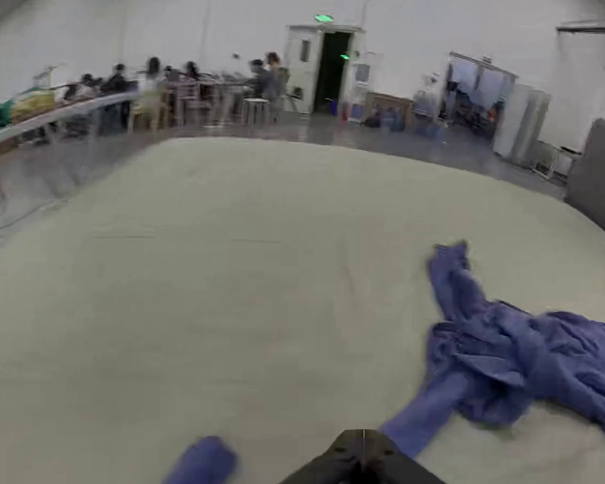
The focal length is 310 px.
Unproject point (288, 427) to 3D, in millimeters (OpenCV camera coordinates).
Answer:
(-19, 161, 237)

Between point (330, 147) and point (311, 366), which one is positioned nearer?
point (311, 366)

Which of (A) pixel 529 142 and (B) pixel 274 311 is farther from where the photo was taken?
(A) pixel 529 142

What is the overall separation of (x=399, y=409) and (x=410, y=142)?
18.826 feet

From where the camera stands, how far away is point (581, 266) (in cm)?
56.2

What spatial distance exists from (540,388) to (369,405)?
19.8 cm

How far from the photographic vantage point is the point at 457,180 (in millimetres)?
1059

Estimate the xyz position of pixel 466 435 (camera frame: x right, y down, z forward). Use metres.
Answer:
(0.151, 0.181, 0.218)

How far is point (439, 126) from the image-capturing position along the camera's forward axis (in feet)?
19.037

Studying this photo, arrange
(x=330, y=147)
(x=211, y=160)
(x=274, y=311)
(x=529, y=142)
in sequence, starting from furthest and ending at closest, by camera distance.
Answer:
(x=529, y=142) → (x=330, y=147) → (x=211, y=160) → (x=274, y=311)

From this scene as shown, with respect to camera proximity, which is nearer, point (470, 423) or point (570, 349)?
point (470, 423)

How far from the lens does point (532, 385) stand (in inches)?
9.08

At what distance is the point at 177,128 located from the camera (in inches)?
187.55

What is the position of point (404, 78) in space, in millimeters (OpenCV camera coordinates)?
(2067, -3802, 6128)

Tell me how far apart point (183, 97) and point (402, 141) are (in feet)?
12.907

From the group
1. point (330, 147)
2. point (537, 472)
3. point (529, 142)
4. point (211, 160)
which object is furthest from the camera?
point (529, 142)

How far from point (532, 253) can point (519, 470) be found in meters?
0.568

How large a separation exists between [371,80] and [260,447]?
7320mm

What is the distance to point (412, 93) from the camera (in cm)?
625.2

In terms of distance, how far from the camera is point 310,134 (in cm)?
465.0

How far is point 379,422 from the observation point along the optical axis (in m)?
0.240

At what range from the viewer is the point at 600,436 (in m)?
0.182

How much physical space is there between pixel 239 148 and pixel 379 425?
1075 millimetres
